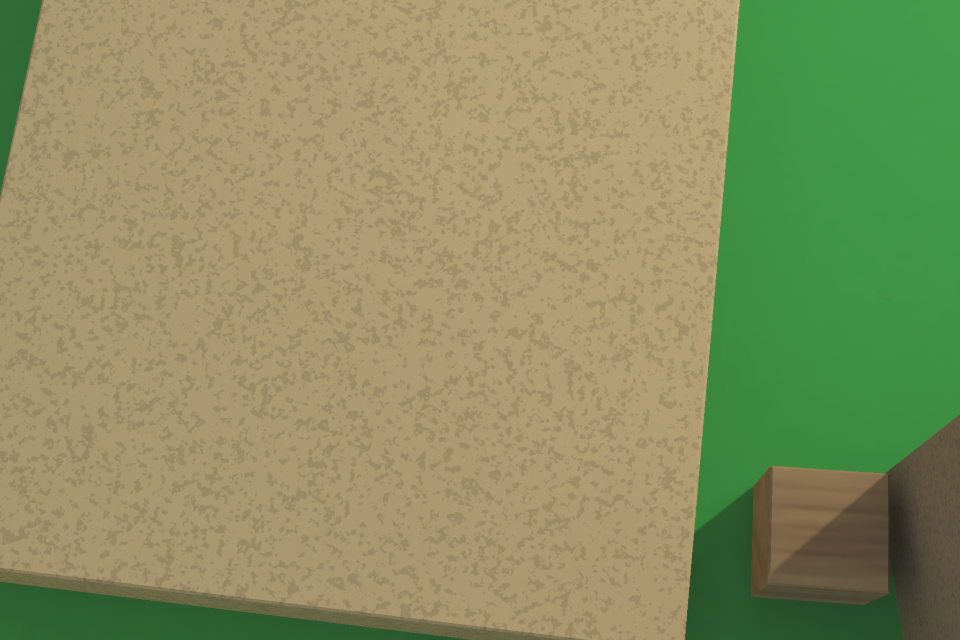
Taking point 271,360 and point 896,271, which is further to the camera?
point 896,271

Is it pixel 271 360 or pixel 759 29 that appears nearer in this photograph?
pixel 271 360

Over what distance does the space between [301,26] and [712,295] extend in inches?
6.15

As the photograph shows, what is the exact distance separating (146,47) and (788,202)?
0.217 meters

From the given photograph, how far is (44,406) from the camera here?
47.8cm

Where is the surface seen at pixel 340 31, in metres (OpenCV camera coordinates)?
(-0.045, -0.092, 0.510)

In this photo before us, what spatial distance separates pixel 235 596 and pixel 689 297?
0.161 meters

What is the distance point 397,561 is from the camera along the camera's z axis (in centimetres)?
46.4

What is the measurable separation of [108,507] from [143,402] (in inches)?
1.29

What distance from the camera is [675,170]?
495mm

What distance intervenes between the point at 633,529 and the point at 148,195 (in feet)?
0.592

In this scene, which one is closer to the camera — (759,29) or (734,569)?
(734,569)

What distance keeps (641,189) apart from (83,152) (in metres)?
0.174

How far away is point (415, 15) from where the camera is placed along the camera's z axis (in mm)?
511

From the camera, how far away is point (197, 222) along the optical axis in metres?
0.493

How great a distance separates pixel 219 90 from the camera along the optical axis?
50.5 cm

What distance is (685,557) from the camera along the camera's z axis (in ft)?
1.518

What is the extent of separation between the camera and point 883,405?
0.518 m

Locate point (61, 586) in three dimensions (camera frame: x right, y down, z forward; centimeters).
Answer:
(-12.9, 8.2, 49.4)

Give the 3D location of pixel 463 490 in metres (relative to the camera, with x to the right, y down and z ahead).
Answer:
(-0.005, 0.050, 0.469)

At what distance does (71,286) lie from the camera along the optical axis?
19.22 inches
